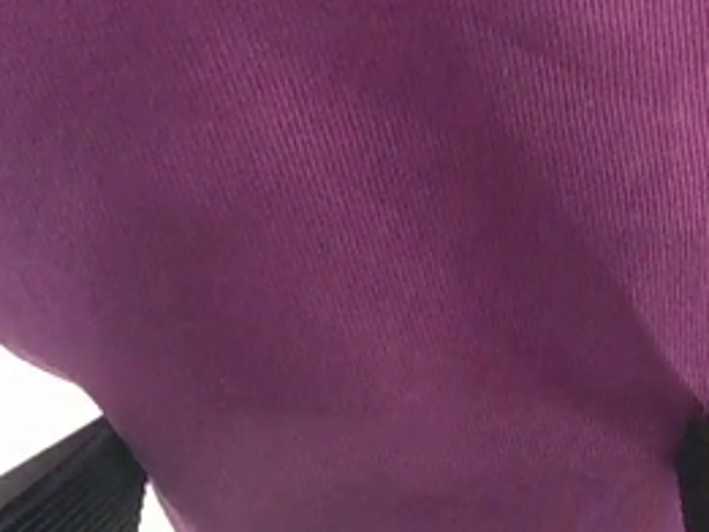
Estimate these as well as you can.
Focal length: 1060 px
Operator: what is distance of point <259, 500> to the camera
In centimeters, please.
Robot: 14
Operator: Can you see whether point <283, 39> or point <465, 479> is farther from the camera?
Robot: point <465, 479>
Operator: Camera-to-point <381, 248> range (centimeters)?
Robot: 13
Operator: Tell me the distance from the viewpoint to point <634, 180>. In centimeters, please.
Robot: 12
